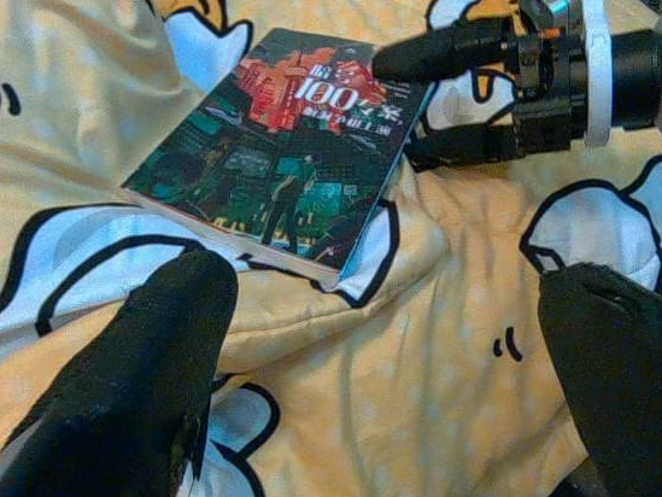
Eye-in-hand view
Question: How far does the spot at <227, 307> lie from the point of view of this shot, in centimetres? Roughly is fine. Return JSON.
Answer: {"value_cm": 10}

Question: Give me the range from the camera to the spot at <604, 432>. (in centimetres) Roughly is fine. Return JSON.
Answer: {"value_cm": 8}

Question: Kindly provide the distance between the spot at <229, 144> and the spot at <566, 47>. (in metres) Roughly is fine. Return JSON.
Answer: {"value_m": 0.20}

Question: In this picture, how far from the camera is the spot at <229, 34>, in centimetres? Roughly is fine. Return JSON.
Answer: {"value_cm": 38}

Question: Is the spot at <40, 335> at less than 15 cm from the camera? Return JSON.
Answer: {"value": false}

